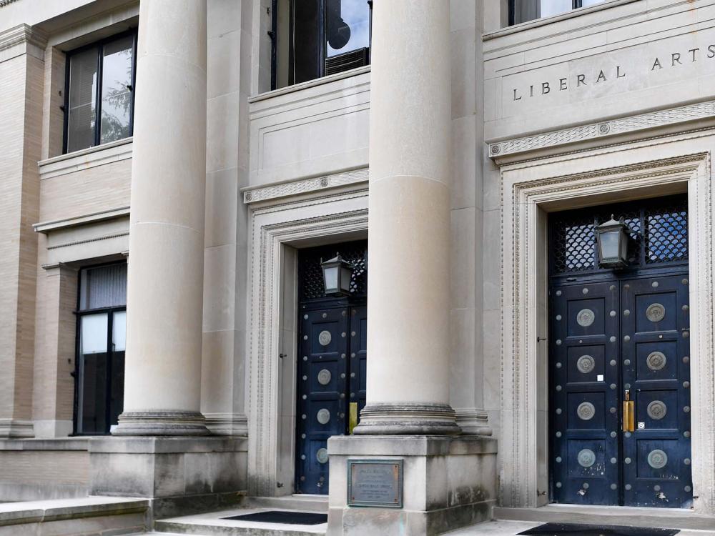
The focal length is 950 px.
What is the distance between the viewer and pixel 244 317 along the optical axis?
15398 millimetres

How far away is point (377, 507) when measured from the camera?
11180 mm

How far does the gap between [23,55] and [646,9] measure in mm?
12582

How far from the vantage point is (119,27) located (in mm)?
18516

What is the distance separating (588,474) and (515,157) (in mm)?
4403

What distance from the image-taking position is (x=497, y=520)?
12.3 m

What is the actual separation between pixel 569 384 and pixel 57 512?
22.6ft

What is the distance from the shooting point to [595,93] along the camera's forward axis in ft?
41.1

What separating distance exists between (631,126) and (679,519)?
488cm

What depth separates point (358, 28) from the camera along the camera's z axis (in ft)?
50.9

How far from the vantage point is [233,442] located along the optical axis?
14781 millimetres

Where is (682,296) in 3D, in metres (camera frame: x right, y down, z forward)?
(4.22, 0.37, 12.32)

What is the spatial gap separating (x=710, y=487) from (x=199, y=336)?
7622 mm

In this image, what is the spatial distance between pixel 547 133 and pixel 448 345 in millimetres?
3212

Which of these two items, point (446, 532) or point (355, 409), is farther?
point (355, 409)

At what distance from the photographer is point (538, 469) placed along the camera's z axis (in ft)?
41.3

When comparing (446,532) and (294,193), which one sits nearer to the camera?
(446,532)

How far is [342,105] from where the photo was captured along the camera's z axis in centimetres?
1491

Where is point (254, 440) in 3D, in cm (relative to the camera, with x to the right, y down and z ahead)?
(-163, 272, 1498)

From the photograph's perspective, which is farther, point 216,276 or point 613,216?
point 216,276

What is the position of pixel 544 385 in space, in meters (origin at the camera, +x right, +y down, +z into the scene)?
(2.54, 1.60, 12.92)
